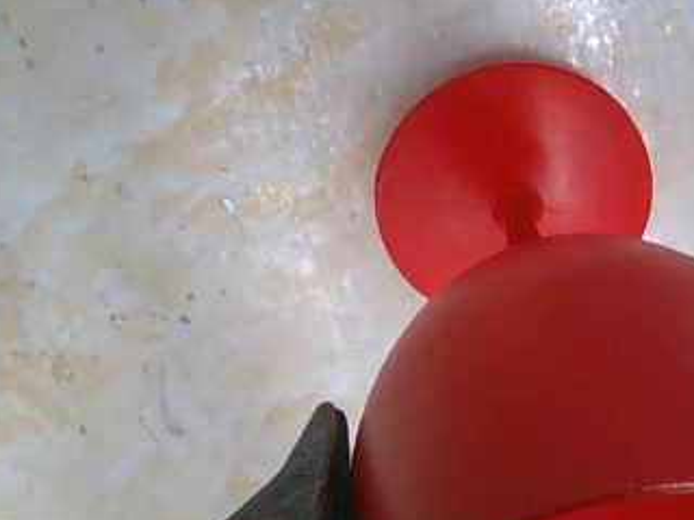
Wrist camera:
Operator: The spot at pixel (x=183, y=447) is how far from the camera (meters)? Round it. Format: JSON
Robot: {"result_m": 0.28}
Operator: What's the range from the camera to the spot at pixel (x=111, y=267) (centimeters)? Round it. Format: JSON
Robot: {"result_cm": 26}
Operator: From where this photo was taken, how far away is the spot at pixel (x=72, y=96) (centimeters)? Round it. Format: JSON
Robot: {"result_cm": 24}
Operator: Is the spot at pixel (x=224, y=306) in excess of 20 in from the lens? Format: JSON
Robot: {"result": false}
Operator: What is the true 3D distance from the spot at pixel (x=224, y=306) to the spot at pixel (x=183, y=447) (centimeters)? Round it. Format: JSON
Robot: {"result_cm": 5}
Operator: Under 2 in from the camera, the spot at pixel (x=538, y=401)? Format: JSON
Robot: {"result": false}
